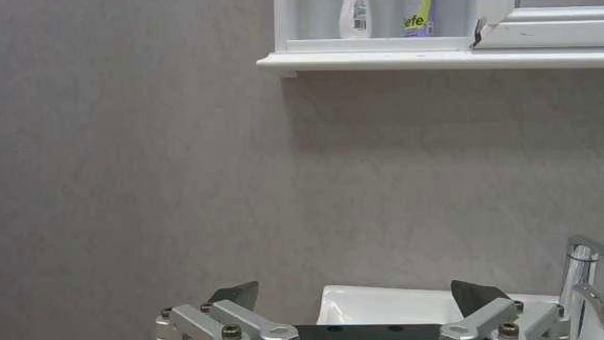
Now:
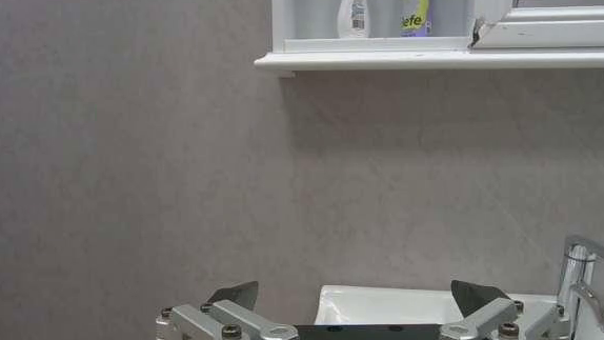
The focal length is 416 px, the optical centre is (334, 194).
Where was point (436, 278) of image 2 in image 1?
[437, 278]
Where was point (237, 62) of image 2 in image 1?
[239, 62]
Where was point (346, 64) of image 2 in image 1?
[348, 64]
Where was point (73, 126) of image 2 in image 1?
[75, 126]
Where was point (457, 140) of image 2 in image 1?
[458, 140]
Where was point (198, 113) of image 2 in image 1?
[200, 113]
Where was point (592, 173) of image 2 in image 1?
[594, 173]
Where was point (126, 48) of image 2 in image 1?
[128, 49]
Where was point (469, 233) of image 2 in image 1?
[471, 233]
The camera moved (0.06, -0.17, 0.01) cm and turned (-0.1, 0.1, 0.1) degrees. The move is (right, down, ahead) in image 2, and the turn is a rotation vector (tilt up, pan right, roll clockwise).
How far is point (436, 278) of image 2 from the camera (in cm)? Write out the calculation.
In image 1: (437, 278)
Lens distortion: small
Corrected for the turn = (437, 278) rotated by (0.1, -0.1, -0.1) degrees = (436, 277)
Shift in y = 277 - 278 = -1 px, too small to triangulate
Depth by eye ≈ 72.1 cm
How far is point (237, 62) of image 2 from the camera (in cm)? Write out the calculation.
In image 1: (239, 62)
Lens distortion: small
Corrected for the turn = (239, 62) rotated by (0.1, -0.1, -0.1) degrees = (238, 61)
Shift in x = 238 - 237 = 1 px, too small to triangulate
Depth by eye ≈ 70.3 cm
